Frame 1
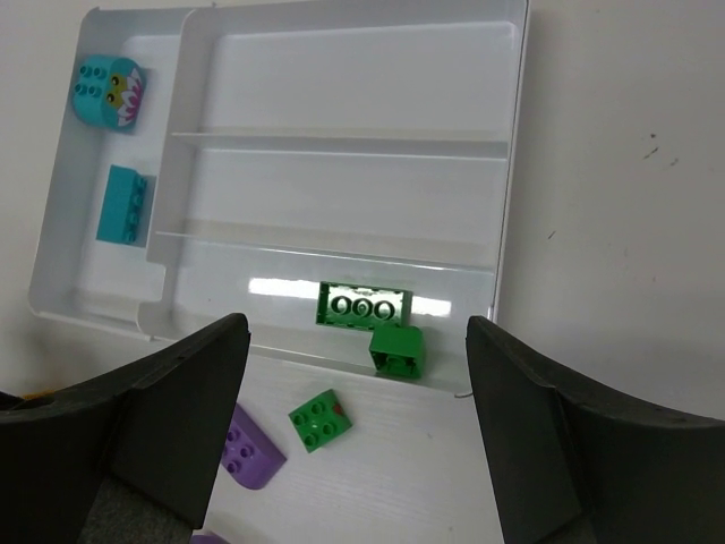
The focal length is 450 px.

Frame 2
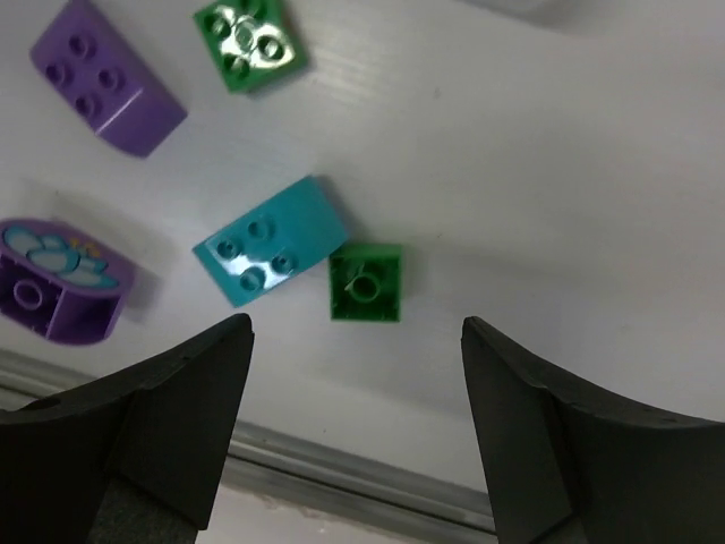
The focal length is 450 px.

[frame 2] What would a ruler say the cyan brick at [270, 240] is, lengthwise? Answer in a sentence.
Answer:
In the real world, the longest dimension of the cyan brick at [270, 240] is about 2.3 inches.
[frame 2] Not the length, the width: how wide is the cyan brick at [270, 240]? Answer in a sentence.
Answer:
Edge to edge, the cyan brick at [270, 240] spans 1.2 inches.
